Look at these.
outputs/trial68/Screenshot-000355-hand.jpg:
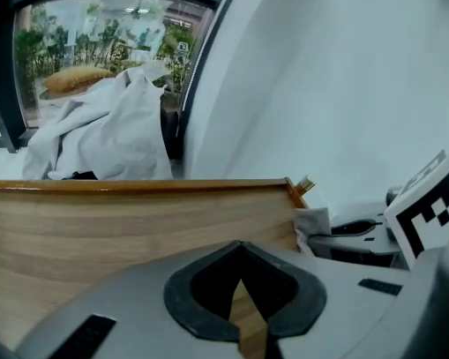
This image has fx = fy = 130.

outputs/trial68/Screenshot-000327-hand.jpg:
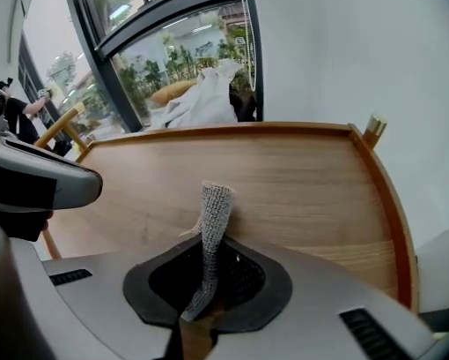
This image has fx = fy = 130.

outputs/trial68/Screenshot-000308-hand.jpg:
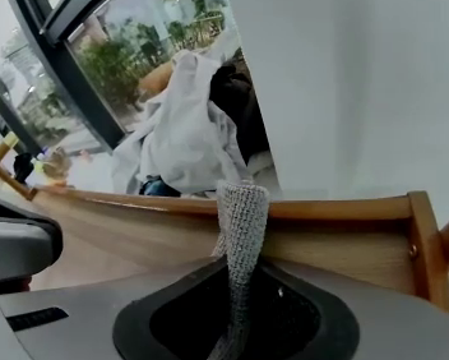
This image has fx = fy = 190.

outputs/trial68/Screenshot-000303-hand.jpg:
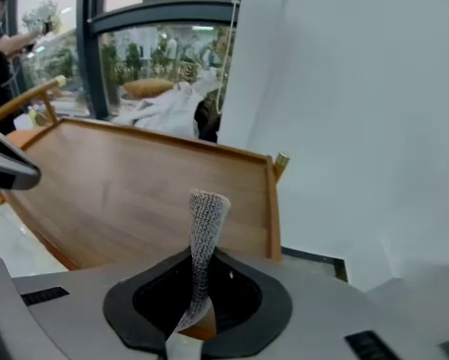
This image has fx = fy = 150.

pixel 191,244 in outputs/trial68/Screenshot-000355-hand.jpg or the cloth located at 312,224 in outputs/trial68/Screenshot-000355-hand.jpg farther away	the cloth located at 312,224 in outputs/trial68/Screenshot-000355-hand.jpg
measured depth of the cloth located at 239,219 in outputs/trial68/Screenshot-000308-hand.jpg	9.1 centimetres
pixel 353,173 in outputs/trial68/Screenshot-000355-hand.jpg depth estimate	18.1 centimetres
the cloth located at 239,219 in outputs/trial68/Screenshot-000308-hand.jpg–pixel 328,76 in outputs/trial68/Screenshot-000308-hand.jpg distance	19.8 centimetres
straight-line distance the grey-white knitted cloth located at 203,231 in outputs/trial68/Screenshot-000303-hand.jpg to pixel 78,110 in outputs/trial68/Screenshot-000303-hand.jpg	154.4 centimetres
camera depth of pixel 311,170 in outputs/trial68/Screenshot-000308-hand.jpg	30.1 centimetres
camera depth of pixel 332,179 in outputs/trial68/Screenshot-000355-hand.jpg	21.0 centimetres
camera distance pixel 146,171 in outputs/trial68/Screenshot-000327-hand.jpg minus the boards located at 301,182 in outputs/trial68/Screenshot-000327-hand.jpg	5.3 centimetres
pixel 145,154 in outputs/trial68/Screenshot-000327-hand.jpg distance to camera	21.0 centimetres
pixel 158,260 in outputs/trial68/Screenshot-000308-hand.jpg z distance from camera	14.0 centimetres
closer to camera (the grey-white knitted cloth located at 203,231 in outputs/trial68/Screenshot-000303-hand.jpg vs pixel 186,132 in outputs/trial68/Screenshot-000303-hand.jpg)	the grey-white knitted cloth located at 203,231 in outputs/trial68/Screenshot-000303-hand.jpg
